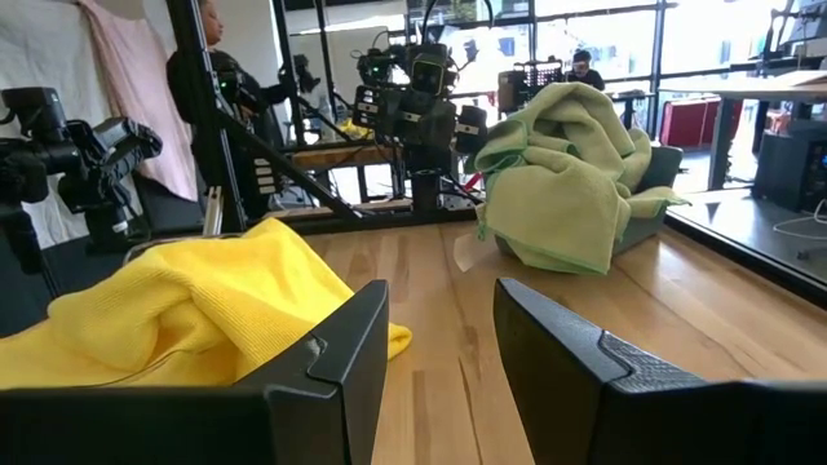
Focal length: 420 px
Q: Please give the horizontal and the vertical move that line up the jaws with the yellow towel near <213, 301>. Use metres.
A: left by 0.139 m, down by 0.082 m
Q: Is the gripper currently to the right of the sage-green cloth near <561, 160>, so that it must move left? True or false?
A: false
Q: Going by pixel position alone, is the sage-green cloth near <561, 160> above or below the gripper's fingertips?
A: above
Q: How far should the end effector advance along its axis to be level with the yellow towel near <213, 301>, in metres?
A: 0.140 m
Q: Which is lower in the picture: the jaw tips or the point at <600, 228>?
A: the jaw tips
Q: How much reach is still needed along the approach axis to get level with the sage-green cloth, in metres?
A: 0.380 m
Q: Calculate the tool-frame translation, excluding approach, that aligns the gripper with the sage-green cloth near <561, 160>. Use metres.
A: right by 0.158 m, down by 0.038 m
